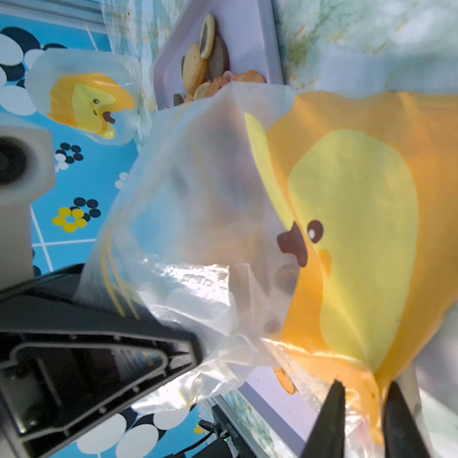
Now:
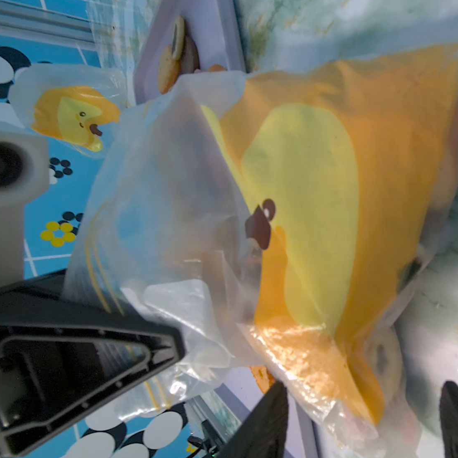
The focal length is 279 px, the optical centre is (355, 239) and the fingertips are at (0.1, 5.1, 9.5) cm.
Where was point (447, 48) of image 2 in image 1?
out of view
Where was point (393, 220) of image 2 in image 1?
[451, 260]
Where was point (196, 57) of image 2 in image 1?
[226, 57]
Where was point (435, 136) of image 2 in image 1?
out of view
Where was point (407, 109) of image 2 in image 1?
out of view
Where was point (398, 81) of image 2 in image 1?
out of view
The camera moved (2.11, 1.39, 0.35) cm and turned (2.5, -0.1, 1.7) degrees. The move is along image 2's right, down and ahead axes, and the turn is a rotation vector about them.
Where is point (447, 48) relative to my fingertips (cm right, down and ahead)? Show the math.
In image 1: out of view, so can't triangulate
Depth ≈ 8.3 cm
Right of the camera ≈ 2.7 cm
Down from the camera ≈ -5.3 cm
From the fingertips = (right, down, depth) − fingertips = (2.7, -5.3, 8.3) − (0.1, 5.1, 9.5) = (2.6, -10.4, -1.2) cm
Between the fingers? no
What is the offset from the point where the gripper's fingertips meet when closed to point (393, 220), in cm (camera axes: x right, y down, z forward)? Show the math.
In image 1: (451, 260)
Lens distortion: small
Corrected for the turn = (451, 260) rotated by (-2.5, 0.1, -1.7) degrees = (453, 269)
Disparity in x = 453 − 393 = 60 px
Pixels from centre = 453 − 355 = 98 px
Depth = (focal length × move right − pixels from centre × move ahead) / disparity = (279 × 2.11 − 98 × 0.35) / 60 = (588.69 − 34.3) / 60 = 554.39 / 60 = 9.2 cm
Right of the camera = (x − centre x) × depth / focal length = (393 − 355) × 9.2 / 279 = 1.3 cm
Down from the camera = (y − centre y) × depth / focal length = (220 − 239) × 9.2 / 279 = -0.6 cm
From the fingertips = (right, down, depth) − fingertips = (1.3, -0.6, 9.2) − (0.1, 5.1, 9.5) = (1.2, -5.7, -0.3) cm
Between the fingers? no
